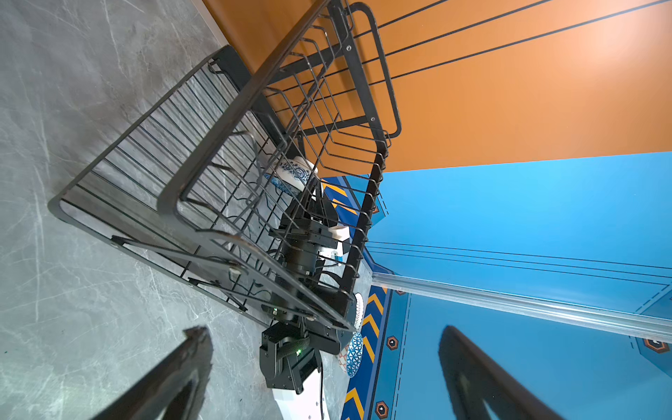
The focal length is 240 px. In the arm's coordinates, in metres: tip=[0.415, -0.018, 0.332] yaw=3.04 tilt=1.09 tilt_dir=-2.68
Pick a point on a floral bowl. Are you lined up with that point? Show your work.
Floral bowl: pixel (295, 174)
Going straight down, the gripper lands at: (77, 260)
Gap right in the image ≈ 0.222 m
Gap up in the image ≈ 0.108 m
Image right, in the arm's axes = (cos(yaw), sin(yaw)) = (cos(3.04), sin(3.04)) = (-0.995, 0.101)
Image up, in the arm's axes = (-sin(yaw), cos(yaw)) = (-0.101, -0.995)
Move = gap right · image right + gap up · image up = 0.222 · (-0.995, 0.101) + 0.108 · (-0.101, -0.995) = (-0.232, -0.085) m
Goal = tip + move = (0.415, -0.018) + (-0.232, -0.085) = (0.183, -0.103) m
Length of the move = √((-0.232)² + (-0.085)²) = 0.247 m
Lined up (within 0.02 m)? 0.247 ≥ 0.02, so no
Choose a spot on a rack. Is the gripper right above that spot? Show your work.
Rack: pixel (218, 174)
Going straight down, the gripper lands at: (77, 260)
Gap right in the image ≈ 0.163 m
Gap up in the image ≈ 0.109 m
Image right, in the arm's axes = (cos(yaw), sin(yaw)) = (cos(3.04), sin(3.04)) = (-0.995, 0.101)
Image up, in the arm's axes = (-sin(yaw), cos(yaw)) = (-0.101, -0.995)
Move = gap right · image right + gap up · image up = 0.163 · (-0.995, 0.101) + 0.109 · (-0.101, -0.995) = (-0.173, -0.092) m
Goal = tip + move = (0.415, -0.018) + (-0.173, -0.092) = (0.242, -0.110) m
Length of the move = √((-0.173)² + (-0.092)²) = 0.196 m
Lined up (within 0.02 m)? 0.196 ≥ 0.02, so no
